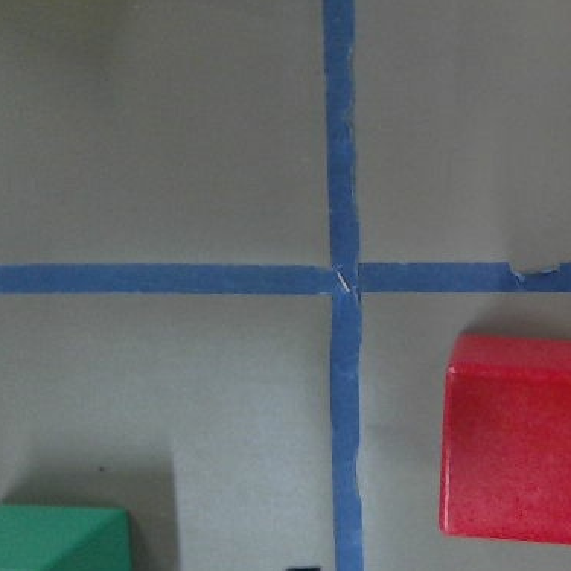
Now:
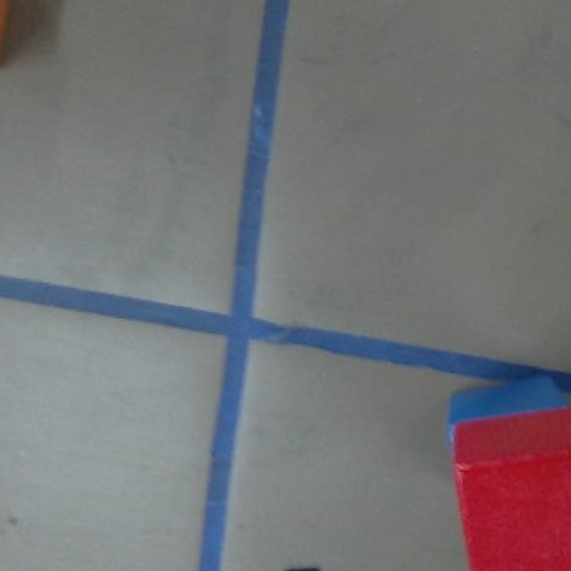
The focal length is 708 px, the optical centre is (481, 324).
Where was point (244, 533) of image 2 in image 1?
out of view
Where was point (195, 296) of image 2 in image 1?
out of view
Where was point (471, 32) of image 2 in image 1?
out of view
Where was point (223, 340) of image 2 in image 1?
out of view
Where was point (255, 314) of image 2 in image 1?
out of view
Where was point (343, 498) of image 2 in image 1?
out of view
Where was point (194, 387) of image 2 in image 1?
out of view
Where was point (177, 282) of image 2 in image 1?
out of view
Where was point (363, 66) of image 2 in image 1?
out of view
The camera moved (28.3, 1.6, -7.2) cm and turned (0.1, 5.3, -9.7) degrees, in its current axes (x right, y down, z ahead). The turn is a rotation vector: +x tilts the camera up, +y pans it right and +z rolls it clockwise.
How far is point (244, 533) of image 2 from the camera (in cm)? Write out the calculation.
Match in image 1: out of view, so can't triangulate
Depth ≈ 33.0 cm
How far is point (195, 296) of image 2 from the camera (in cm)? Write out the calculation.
Match in image 1: out of view, so can't triangulate
Depth ≈ 31.1 cm
